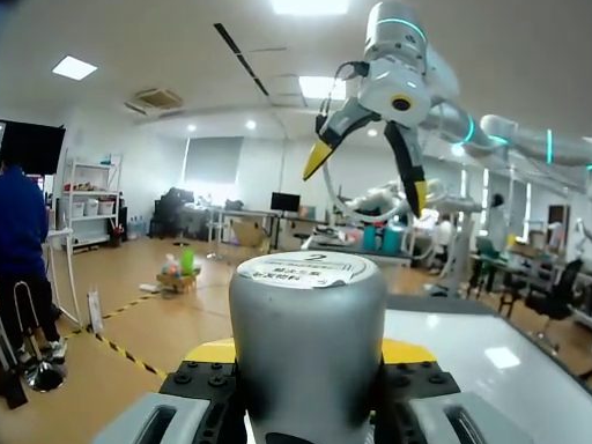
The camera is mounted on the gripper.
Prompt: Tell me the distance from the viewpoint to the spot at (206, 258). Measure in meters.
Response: 3.83 meters.

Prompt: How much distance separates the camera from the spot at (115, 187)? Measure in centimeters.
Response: 375 centimeters.

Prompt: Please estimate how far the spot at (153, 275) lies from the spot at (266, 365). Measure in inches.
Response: 125 inches.

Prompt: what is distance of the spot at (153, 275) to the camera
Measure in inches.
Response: 104 inches.

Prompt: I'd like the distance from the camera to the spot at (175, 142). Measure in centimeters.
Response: 499 centimeters.

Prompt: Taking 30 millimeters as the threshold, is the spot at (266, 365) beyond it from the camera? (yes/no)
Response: Yes.

